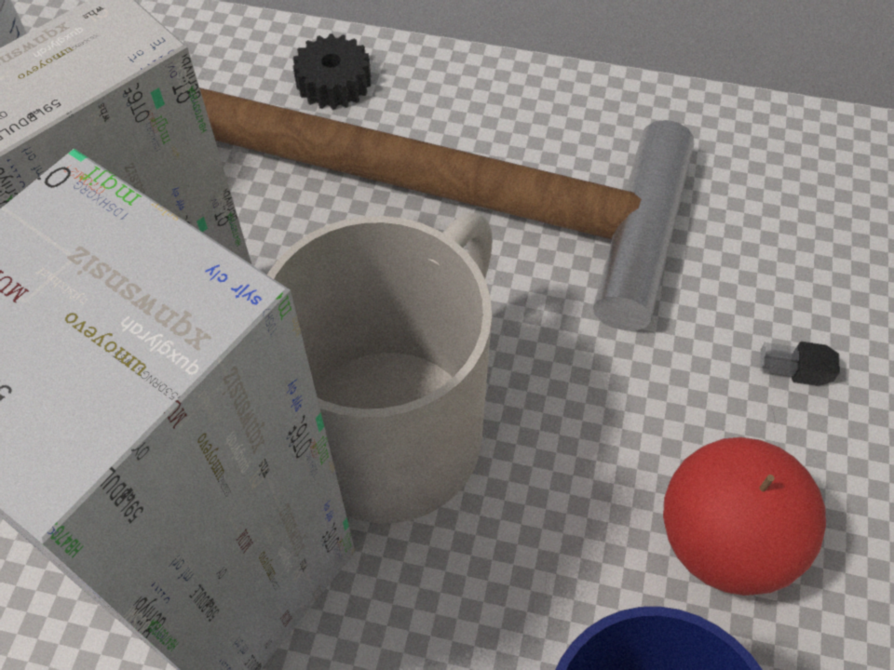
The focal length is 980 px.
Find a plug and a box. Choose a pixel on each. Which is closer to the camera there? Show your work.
Plug: at (801, 362), depth ≈ 43.2 cm
Box: at (161, 422), depth ≈ 21.4 cm
Comparison: 21.4 < 43.2
Closer: box
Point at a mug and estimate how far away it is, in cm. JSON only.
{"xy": [396, 349], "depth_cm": 44.2}
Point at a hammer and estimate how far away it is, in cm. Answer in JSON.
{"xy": [497, 187], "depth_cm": 47.0}
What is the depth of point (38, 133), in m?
0.287
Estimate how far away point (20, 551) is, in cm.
40.1
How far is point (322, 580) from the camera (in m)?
0.383
